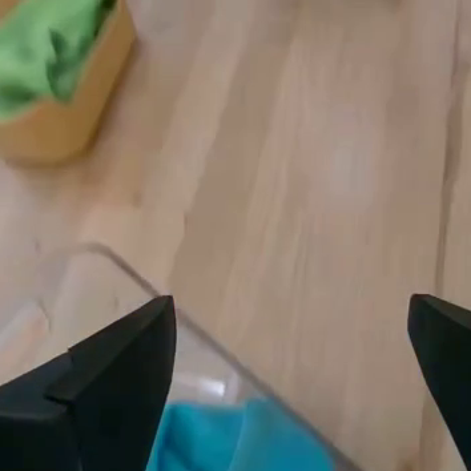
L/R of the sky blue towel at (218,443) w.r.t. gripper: Left.
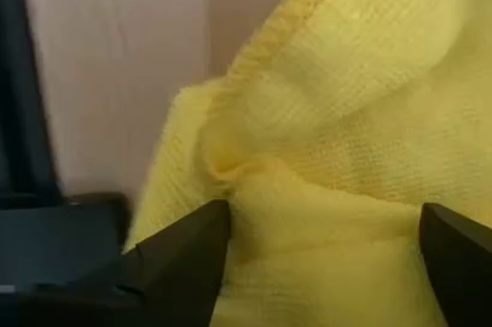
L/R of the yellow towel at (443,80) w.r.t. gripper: Right.
